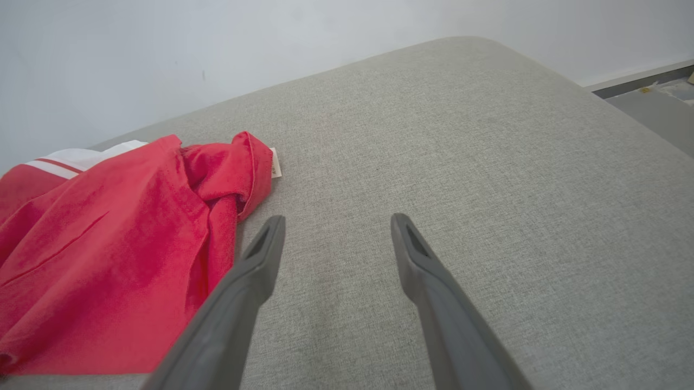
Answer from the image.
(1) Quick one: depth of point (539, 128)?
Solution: Around 22.6 centimeters.
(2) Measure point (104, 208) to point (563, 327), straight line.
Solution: Roughly 32.1 centimeters in a straight line.
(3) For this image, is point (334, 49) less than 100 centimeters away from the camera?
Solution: yes
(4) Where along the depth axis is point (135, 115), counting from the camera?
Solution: It's 53.0 centimeters away.
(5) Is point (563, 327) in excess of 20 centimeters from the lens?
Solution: no
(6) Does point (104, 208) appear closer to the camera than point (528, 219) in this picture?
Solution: no
